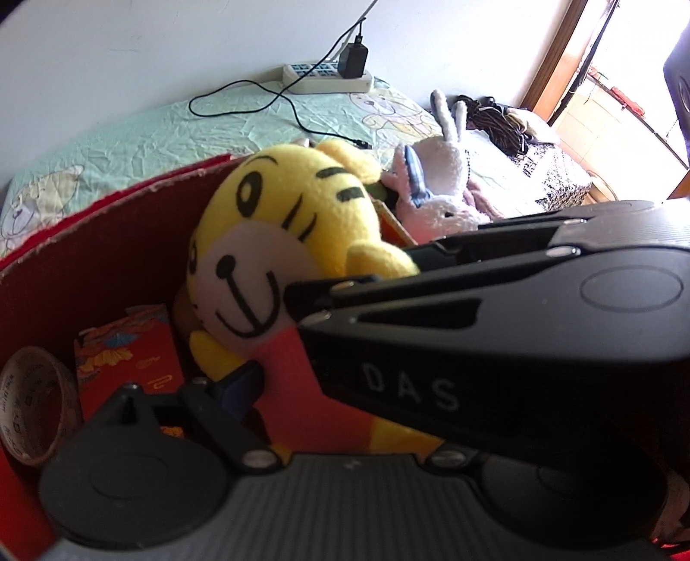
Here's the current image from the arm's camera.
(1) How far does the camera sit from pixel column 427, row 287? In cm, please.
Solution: It's 7.2 centimetres away.
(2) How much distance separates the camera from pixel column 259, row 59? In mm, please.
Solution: 464 millimetres or so.
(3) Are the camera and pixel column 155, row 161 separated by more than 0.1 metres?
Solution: Yes
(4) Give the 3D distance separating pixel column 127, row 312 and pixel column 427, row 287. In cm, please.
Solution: Just about 20.6 centimetres.
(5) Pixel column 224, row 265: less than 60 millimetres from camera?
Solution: No
